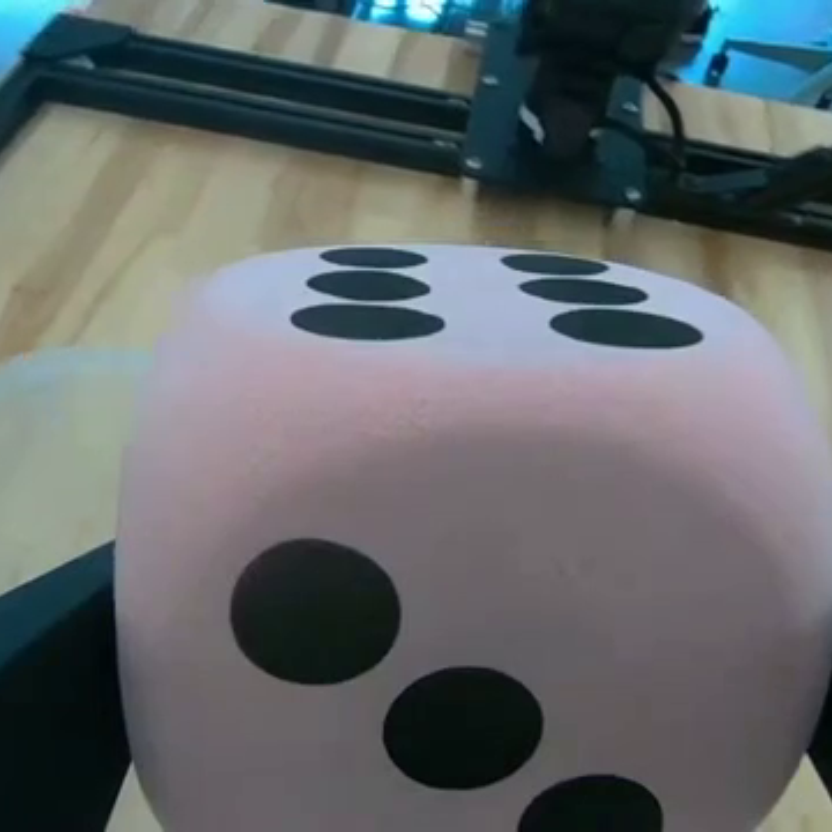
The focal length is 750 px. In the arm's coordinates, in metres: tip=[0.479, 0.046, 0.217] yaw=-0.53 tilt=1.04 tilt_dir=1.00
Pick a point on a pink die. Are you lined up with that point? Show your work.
Pink die: at (481, 562)
Where the gripper would land if lowered vertically: (466, 553)
Error right in the picture ≈ -0.005 m
Error up in the picture ≈ -0.021 m
Picture right, in the arm's axes = (cos(yaw), sin(yaw)) = (cos(-0.53), sin(-0.53)) = (0.863, -0.506)
Picture up, in the arm's axes = (-sin(yaw), cos(yaw)) = (0.506, 0.863)
Move = error right * picture right + error up * picture up = -0.005 * (0.863, -0.506) + (-0.021) * (0.506, 0.863) = (-0.015, -0.016) m
New position = tip + move = (0.479, 0.046) + (-0.015, -0.016) = (0.464, 0.030) m
Length of the move = sqrt((-0.015)^2 + (-0.016)^2) = 0.022 m
Lined up (within 0.02 m)? 0.022 >= 0.02, so no
